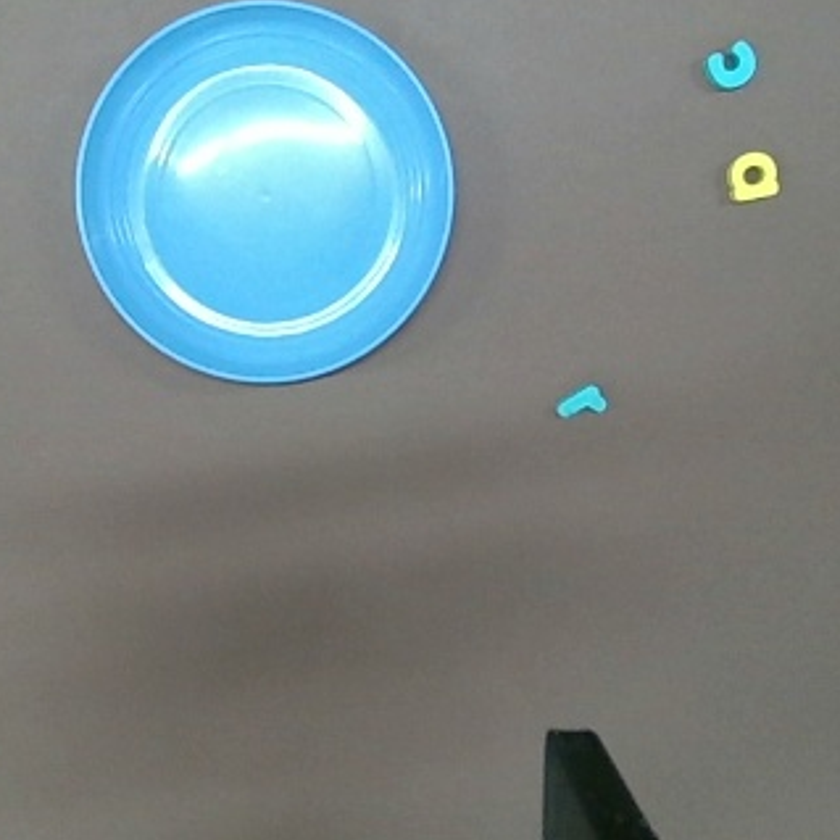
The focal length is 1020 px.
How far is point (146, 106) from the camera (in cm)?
53.9
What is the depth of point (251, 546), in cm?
57.9
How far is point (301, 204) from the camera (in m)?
0.548
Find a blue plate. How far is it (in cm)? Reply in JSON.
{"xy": [264, 185], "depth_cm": 54.7}
